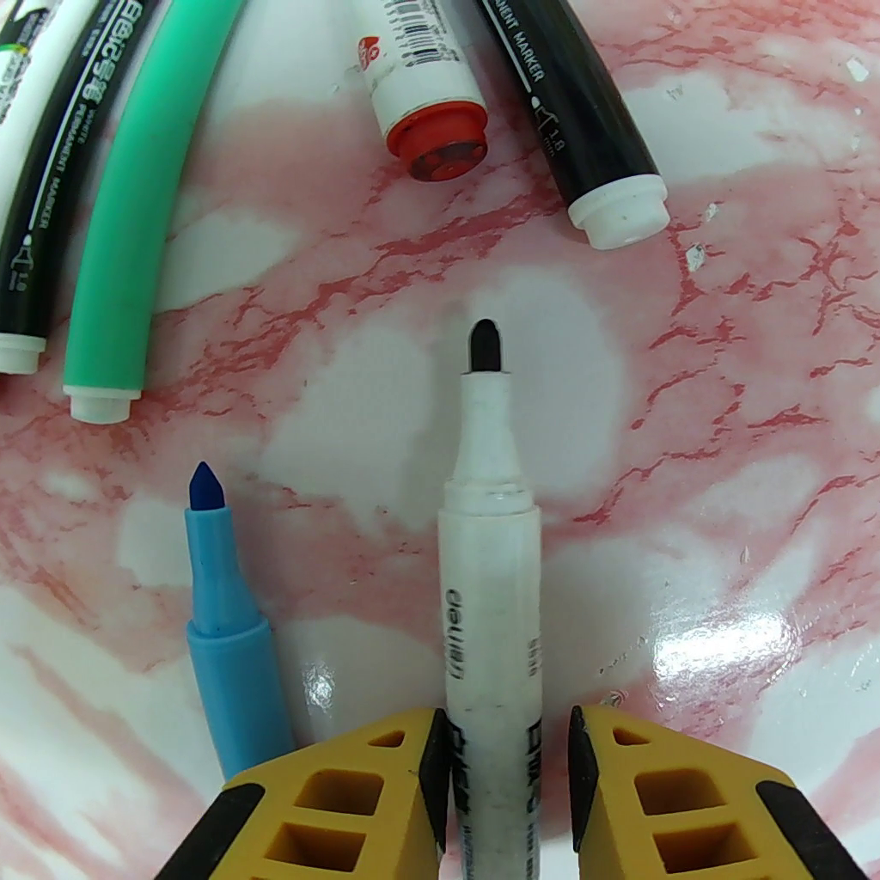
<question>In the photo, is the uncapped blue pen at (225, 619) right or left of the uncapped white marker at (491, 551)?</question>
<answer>left</answer>
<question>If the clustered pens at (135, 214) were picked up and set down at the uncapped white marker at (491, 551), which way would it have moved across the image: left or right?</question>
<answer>right</answer>
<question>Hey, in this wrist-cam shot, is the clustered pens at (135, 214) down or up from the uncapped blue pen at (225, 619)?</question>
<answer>up</answer>
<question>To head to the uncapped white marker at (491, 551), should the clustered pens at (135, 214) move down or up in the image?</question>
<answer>down</answer>
